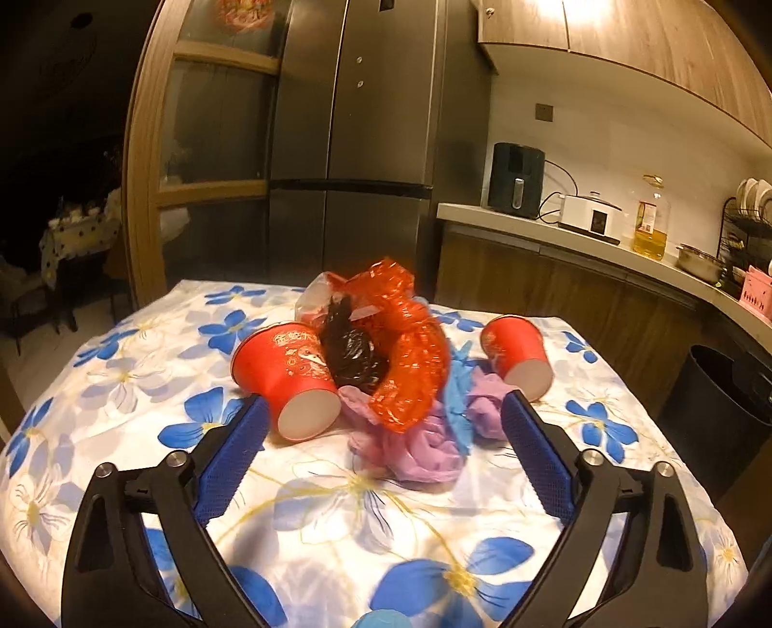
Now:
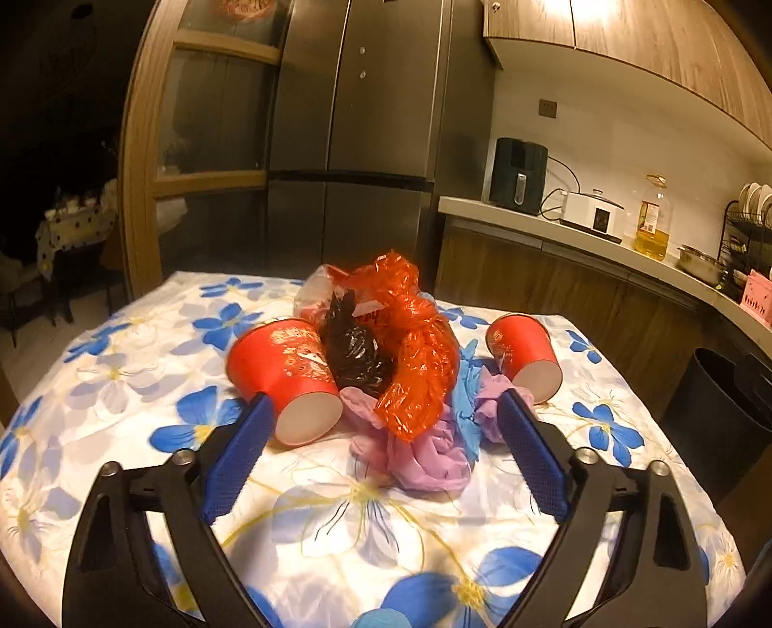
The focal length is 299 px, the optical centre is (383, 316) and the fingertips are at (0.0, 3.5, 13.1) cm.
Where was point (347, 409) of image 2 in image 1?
[345, 406]
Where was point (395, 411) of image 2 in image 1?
[387, 406]
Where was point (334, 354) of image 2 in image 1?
[333, 355]
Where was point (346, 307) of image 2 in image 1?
[343, 311]
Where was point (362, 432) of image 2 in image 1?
[359, 428]
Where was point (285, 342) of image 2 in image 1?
[287, 344]
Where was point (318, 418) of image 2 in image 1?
[318, 415]
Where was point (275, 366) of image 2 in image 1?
[277, 368]
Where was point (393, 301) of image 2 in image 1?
[388, 305]
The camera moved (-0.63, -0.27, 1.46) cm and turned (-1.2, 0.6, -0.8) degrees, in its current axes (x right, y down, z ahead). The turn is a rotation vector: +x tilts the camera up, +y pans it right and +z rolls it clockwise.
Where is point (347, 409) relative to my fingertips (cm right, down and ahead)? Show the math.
Match in image 1: (345, 406)
Lens distortion: small
Without the rotation = (345, 406) rotated by (1.2, -0.6, 0.8) degrees = (341, 399)
Disparity in y = 399 - 409 = -10 px
Pixels from centre = 399 - 316 = 83 px
Depth = (focal length × move down - pixels from centre × move ahead) / disparity = (299 × (-0.27) - 83 × 1.46) / (-10) = (-80.73 - 121.18) / (-10) = -201.91 / (-10) = 20.2 cm
Right of the camera ≈ -2.5 cm
Down from the camera ≈ 6.6 cm
Offset = (right, down, depth) - fingertips = (-2.5, 6.6, 20.2) - (0.0, 3.5, 13.1) = (-2.5, 3.1, 7.1) cm
If I closed now, would that point be between the fingertips? no
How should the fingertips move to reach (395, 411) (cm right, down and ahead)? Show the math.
Match in image 1: (387, 406)
Lens distortion: small
Without the rotation = (387, 406) rotated by (1.2, -0.6, 0.8) degrees = (383, 399)
Disparity in x = 383 - 395 = -12 px
Pixels from centre = 383 - 383 = 0 px
Depth = (focal length × move right - pixels from centre × move ahead) / disparity = (299 × (-0.63) - 0 × 1.46) / (-12) = (-188.37 - 0) / (-12) = -188.37 / (-12) = 15.7 cm
Right of the camera ≈ 0.6 cm
Down from the camera ≈ 5.2 cm
Offset = (right, down, depth) - fingertips = (0.6, 5.2, 15.7) - (0.0, 3.5, 13.1) = (0.6, 1.7, 2.6) cm
If I closed now, would that point be between the fingertips? no
